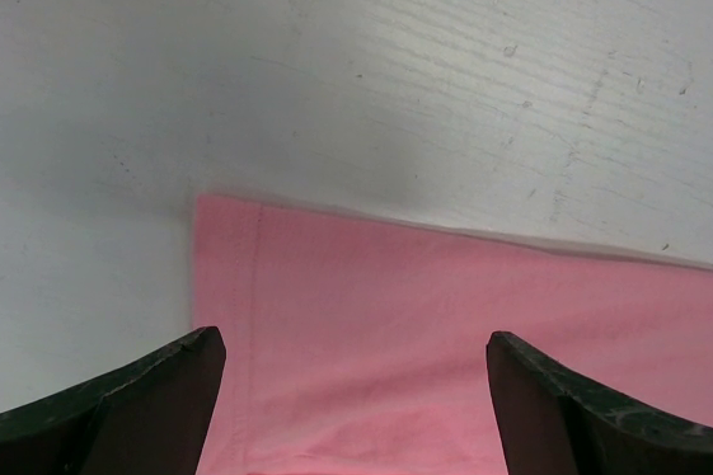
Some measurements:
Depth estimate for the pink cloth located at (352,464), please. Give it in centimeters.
25.1 centimetres

